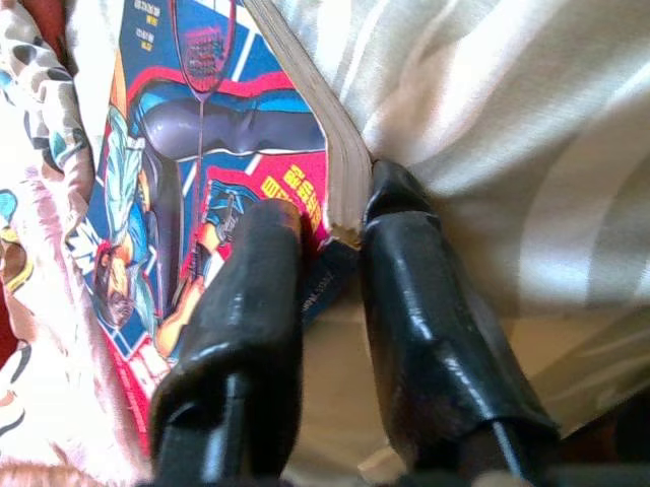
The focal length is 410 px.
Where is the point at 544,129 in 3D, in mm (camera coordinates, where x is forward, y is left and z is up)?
(74, -41, 21)

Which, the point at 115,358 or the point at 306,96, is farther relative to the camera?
the point at 115,358

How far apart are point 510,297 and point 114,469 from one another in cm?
30.6

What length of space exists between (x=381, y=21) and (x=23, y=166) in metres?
0.375

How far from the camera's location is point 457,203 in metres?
0.088

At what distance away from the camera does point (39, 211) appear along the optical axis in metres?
0.332

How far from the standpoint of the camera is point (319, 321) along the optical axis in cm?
9.6

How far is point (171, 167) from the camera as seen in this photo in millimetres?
169

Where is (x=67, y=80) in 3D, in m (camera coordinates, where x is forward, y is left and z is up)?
(0.345, 0.218, 0.137)

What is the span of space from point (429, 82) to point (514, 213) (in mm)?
34

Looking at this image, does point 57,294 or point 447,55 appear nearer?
point 447,55

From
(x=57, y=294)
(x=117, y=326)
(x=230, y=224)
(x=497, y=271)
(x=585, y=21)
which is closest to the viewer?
(x=585, y=21)

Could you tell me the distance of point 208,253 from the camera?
146 mm

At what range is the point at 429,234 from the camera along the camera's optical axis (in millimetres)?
84

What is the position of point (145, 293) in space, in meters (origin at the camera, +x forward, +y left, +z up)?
(0.198, 0.086, -0.026)

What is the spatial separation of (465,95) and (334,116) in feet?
0.116

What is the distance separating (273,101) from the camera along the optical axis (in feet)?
0.382

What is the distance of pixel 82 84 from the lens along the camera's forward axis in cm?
30.2

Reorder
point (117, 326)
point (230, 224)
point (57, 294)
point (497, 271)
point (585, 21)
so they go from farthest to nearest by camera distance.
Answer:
point (57, 294) → point (117, 326) → point (230, 224) → point (497, 271) → point (585, 21)

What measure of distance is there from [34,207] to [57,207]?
0.040 metres

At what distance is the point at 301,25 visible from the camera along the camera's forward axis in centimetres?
11.5

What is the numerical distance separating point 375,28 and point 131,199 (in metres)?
0.157

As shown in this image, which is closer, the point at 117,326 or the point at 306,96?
the point at 306,96
